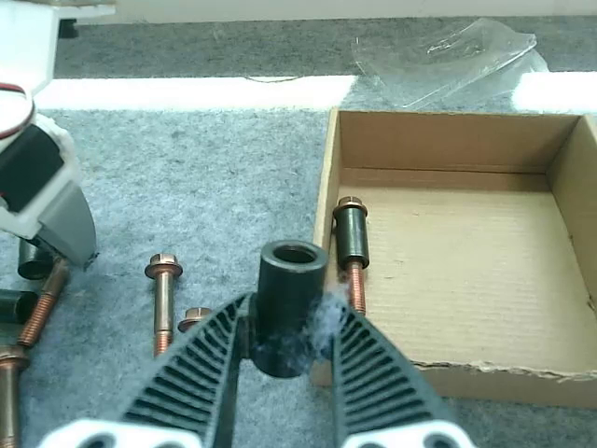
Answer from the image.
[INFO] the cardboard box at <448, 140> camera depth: 26.7 centimetres
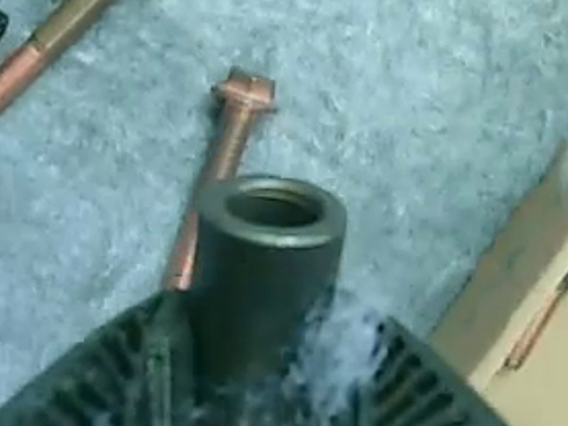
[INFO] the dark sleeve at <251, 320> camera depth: 10.9 centimetres
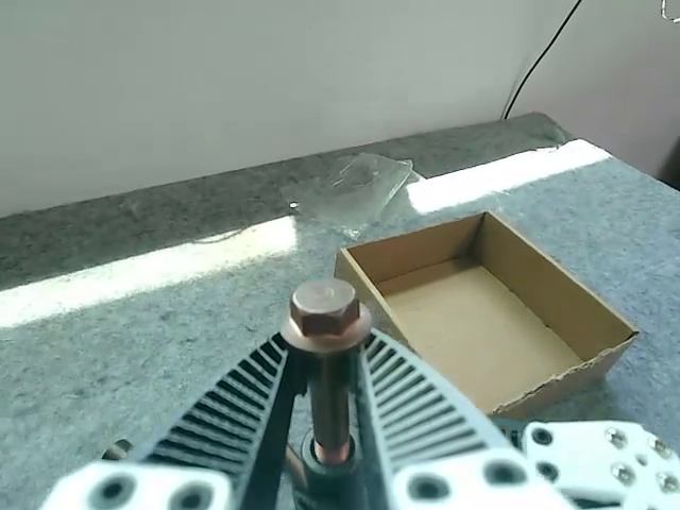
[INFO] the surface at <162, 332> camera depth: 34.2 centimetres
